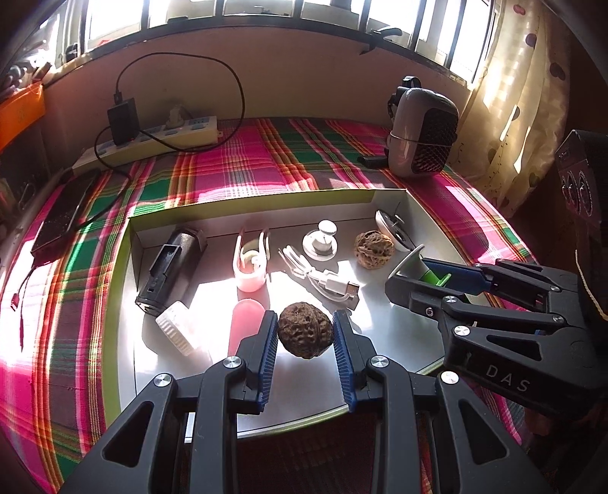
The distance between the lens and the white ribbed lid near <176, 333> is 4 inches.
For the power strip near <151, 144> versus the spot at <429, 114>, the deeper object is the power strip near <151, 144>.
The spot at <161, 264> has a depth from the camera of 5 inches.
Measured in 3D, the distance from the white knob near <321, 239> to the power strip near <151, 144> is 11 inches.
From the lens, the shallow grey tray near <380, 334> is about 6 inches away.
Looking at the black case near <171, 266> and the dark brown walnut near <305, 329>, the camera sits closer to the dark brown walnut.
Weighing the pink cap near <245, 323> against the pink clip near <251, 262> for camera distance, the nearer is the pink cap.
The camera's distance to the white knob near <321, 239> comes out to 6 inches.
